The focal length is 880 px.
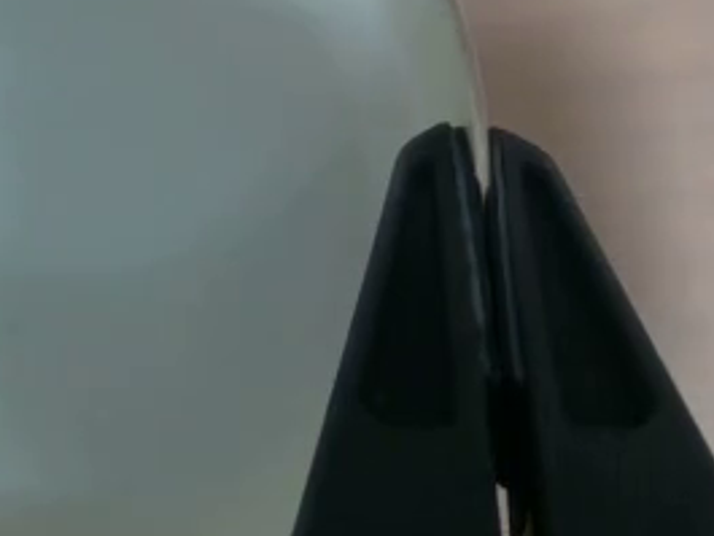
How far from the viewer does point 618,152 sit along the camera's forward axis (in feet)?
0.50

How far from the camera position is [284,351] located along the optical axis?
0.15 metres

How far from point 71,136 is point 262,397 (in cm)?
5.6

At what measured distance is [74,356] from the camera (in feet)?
0.52

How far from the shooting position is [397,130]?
0.465ft

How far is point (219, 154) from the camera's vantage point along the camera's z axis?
5.94 inches

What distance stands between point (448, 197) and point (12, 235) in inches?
3.50

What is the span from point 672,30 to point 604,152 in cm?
2.5

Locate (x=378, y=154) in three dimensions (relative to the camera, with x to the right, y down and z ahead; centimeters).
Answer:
(0.4, -1.9, 14.4)

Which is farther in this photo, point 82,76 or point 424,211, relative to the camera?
point 82,76

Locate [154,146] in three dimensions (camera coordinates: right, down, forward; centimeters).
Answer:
(-3.4, -2.1, 15.3)

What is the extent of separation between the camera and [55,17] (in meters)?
0.15

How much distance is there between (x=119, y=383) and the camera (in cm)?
15.8

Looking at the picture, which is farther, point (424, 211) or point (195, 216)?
point (195, 216)

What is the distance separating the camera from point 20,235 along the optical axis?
6.23 inches

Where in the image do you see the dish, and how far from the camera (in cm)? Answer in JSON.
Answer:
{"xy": [12, 160], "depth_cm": 15.7}

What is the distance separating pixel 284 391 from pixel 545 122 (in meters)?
0.07
